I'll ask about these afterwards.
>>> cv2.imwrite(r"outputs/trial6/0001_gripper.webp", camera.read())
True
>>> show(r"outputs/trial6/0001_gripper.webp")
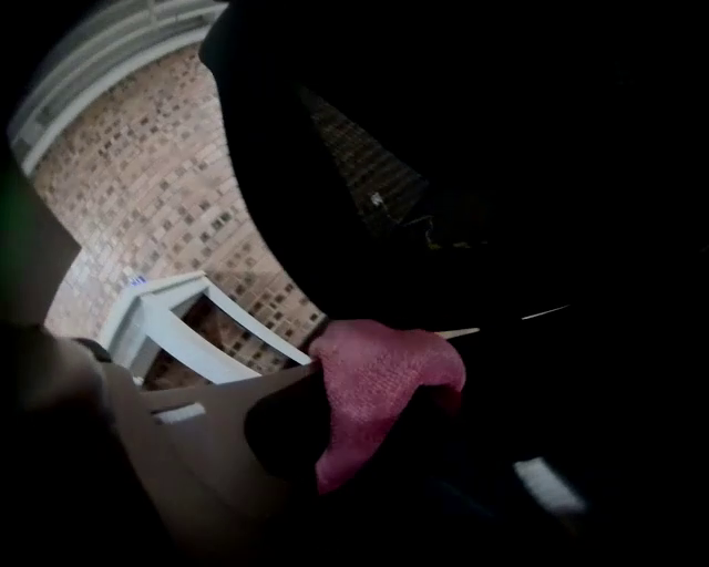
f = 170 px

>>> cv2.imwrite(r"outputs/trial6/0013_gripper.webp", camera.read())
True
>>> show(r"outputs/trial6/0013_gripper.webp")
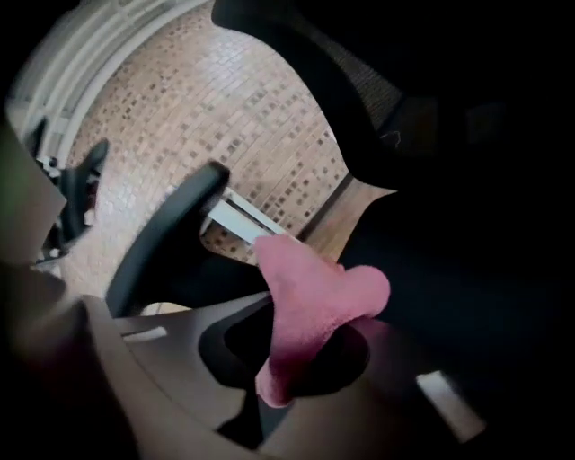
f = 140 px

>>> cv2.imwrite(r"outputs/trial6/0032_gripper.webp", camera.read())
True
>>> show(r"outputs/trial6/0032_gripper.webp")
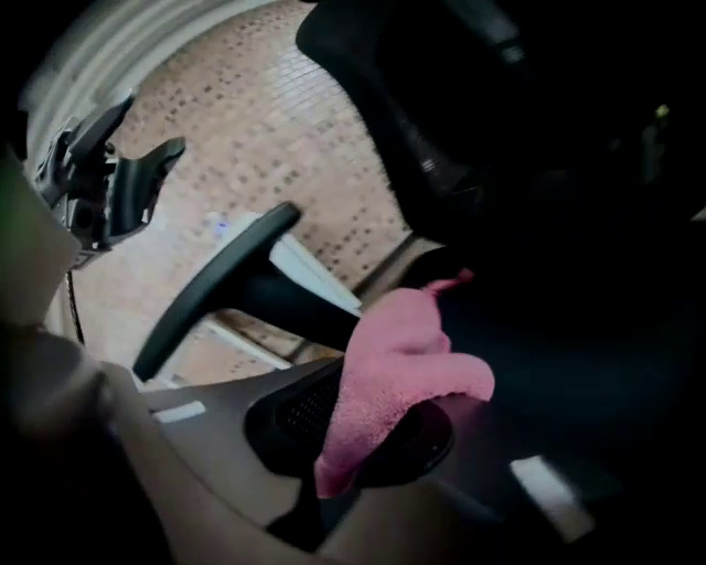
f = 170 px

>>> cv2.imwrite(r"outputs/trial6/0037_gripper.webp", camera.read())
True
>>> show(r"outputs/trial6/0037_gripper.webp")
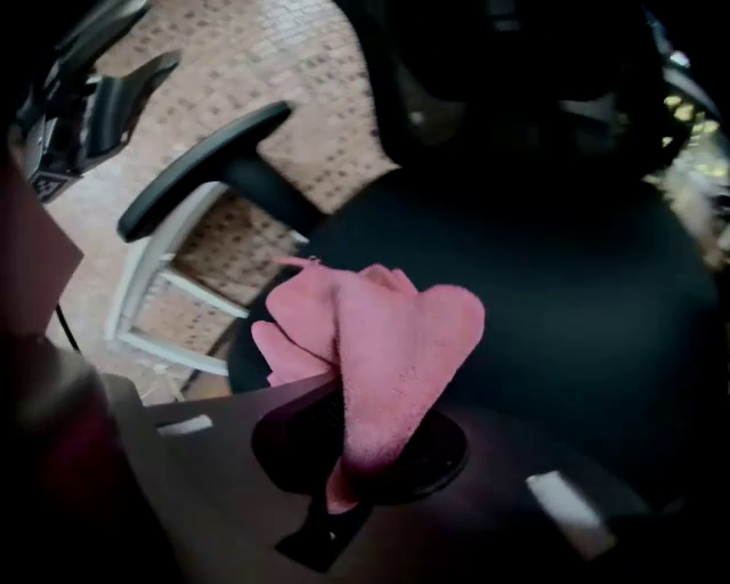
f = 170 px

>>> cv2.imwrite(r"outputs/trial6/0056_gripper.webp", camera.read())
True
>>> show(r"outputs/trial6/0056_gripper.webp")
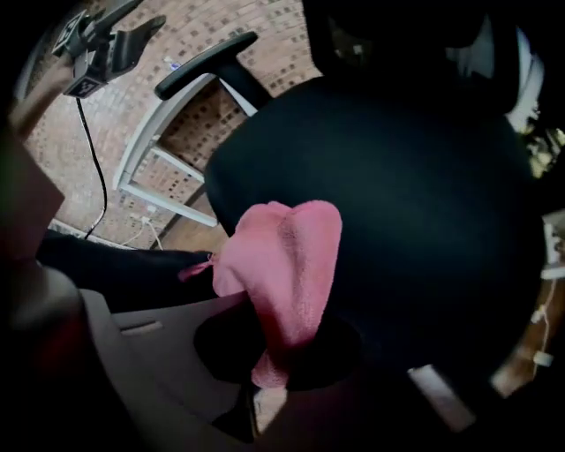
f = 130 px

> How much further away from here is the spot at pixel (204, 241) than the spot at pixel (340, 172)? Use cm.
Roughly 105.9 cm
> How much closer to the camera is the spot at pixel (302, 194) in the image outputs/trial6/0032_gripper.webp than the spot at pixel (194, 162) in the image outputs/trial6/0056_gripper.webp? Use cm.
19.8 cm
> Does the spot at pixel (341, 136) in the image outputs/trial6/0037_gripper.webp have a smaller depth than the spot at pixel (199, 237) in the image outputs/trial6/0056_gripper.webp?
Yes
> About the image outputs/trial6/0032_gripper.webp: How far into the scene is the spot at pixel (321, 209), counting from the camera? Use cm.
Roughly 92.3 cm
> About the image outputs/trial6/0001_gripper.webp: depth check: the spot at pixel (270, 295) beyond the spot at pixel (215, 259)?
Yes
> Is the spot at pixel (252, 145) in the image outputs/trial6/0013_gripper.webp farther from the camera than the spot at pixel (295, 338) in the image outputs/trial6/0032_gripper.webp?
No
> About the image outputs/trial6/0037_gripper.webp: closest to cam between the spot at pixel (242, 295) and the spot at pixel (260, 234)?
The spot at pixel (260, 234)
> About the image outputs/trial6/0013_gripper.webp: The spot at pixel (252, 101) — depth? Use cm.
Roughly 69.2 cm
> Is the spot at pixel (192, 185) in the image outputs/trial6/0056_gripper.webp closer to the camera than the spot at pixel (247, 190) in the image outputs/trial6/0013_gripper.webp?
No
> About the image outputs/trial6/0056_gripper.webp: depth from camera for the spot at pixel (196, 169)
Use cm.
Roughly 112.0 cm
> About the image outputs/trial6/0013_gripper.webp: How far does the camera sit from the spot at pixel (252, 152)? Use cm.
Roughly 80.1 cm
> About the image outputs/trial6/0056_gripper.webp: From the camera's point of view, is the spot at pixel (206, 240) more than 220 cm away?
No
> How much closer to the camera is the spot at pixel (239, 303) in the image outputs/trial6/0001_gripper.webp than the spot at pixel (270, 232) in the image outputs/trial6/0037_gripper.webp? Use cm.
22.9 cm
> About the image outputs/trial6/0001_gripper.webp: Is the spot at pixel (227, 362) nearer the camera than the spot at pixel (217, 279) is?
Yes
